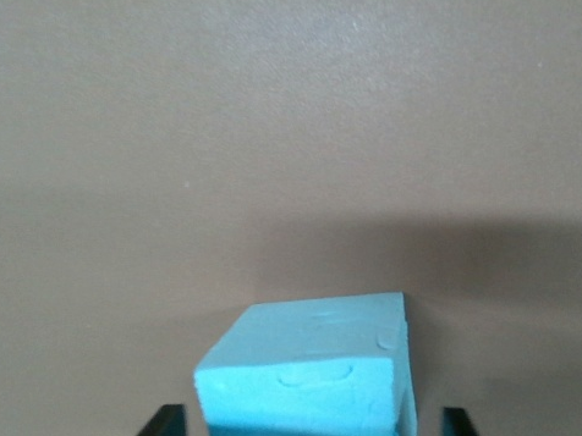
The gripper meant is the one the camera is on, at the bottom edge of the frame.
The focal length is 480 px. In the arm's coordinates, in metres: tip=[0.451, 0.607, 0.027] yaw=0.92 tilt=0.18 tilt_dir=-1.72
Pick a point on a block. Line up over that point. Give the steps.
Block: at (303, 387)
Spot straight below the gripper: (317, 421)
Offset right in the picture ~ 0.002 m
Offset up in the picture ~ 0.027 m
Picture right, in the arm's axes = (cos(yaw), sin(yaw)) = (cos(0.92), sin(0.92)) = (0.606, 0.796)
Picture up, in the arm's axes = (-sin(yaw), cos(yaw)) = (-0.796, 0.606)
Move = offset right * picture right + offset up * picture up = 0.002 * (0.606, 0.796) + 0.027 * (-0.796, 0.606) = (-0.020, 0.018) m
Goal = tip + move = (0.451, 0.607) + (-0.020, 0.018) = (0.431, 0.625) m
Distance to move = sqrt((-0.020)**2 + 0.018**2) = 0.027 m
Lined up before moving (within 0.02 m)? 0.027 >= 0.02, so no
